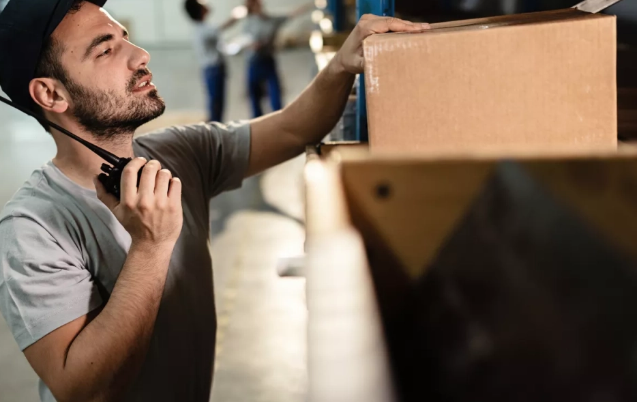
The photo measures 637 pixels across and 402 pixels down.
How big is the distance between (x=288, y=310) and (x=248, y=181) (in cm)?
308

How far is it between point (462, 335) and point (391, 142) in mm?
581

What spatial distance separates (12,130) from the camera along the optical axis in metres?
10.3

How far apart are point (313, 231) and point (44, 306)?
3.02 ft

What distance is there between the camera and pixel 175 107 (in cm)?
1098

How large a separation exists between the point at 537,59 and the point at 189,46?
68.4 ft

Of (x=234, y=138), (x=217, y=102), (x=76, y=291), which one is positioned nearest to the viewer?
(x=76, y=291)

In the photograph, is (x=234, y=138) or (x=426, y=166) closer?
(x=426, y=166)

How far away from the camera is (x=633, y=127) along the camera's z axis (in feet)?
5.29

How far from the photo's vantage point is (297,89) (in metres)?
12.0

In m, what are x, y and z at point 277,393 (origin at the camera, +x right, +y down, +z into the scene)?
(-0.23, 1.09, 3.52)

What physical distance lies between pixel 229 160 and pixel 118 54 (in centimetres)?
51

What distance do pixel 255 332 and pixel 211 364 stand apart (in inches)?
92.7

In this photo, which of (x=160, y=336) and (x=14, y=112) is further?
(x=14, y=112)

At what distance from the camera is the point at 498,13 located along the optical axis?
17.9 feet

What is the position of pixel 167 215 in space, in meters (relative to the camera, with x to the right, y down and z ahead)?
(-0.35, 0.03, 1.42)

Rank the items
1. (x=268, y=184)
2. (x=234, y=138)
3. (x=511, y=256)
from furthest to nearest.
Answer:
(x=268, y=184), (x=234, y=138), (x=511, y=256)

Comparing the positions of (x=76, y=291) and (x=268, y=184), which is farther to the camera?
(x=268, y=184)

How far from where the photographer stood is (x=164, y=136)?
6.44 feet

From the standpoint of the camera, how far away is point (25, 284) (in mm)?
1368

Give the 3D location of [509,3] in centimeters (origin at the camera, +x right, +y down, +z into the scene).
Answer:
(169, -175, 556)

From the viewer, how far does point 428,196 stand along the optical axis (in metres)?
0.69

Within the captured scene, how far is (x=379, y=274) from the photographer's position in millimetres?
761
